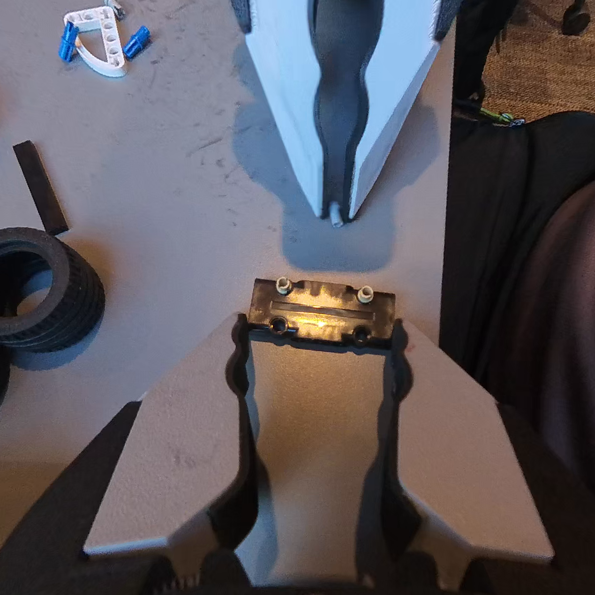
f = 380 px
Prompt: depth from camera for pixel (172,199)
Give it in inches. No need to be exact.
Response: 7 inches

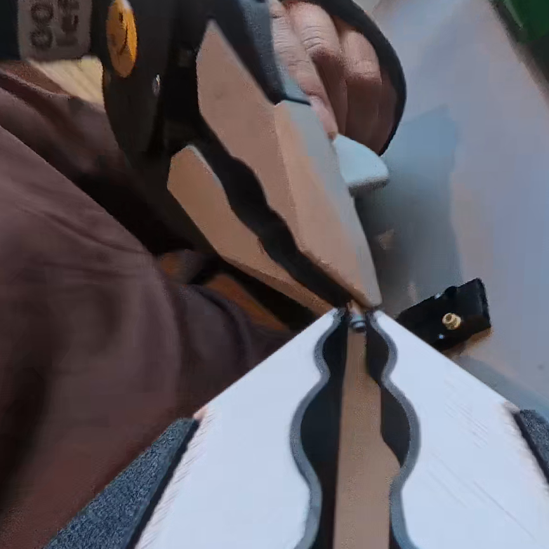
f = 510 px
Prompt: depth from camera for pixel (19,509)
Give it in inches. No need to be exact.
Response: 9 inches

